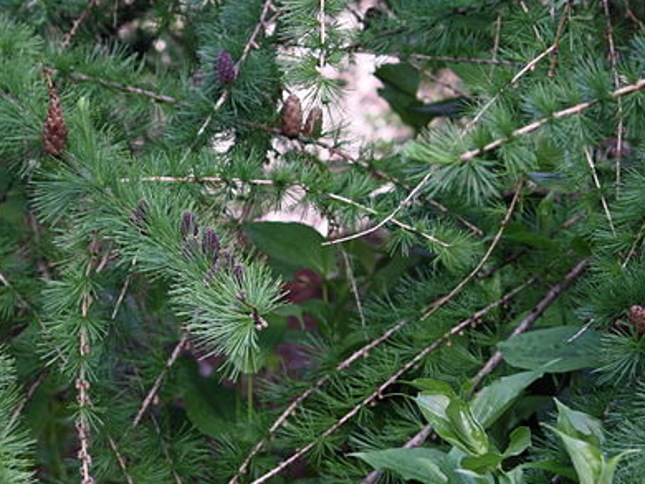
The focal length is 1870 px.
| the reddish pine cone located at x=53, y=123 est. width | 0.012m |
